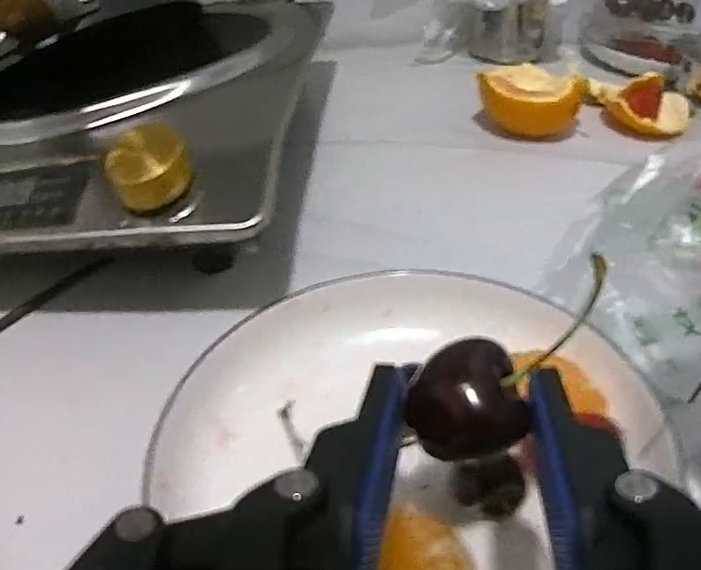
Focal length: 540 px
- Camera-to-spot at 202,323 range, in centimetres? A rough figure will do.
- 28 centimeters
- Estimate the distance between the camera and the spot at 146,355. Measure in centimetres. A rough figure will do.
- 26 centimeters
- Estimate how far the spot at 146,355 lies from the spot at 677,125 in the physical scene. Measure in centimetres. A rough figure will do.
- 45 centimeters
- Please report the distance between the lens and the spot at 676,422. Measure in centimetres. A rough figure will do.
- 20 centimeters
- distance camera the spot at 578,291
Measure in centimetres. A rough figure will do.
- 24 centimeters
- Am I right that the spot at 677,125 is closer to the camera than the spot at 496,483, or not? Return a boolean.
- false
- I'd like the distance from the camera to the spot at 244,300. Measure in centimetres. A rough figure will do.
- 29 centimeters
